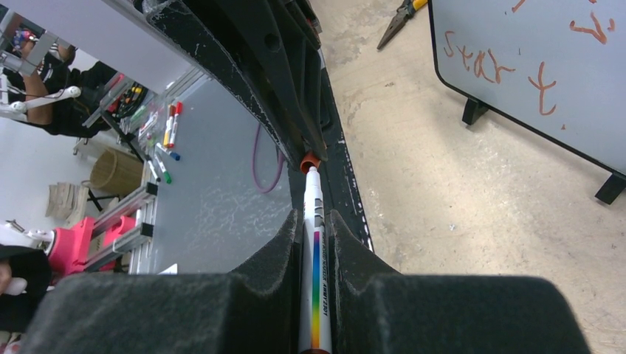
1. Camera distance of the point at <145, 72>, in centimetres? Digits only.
96.0
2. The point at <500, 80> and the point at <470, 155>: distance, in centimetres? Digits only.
8.9
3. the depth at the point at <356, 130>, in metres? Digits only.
0.481
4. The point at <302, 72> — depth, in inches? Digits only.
7.8
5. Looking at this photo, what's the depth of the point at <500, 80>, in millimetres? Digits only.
313
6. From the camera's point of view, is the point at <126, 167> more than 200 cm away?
Yep.
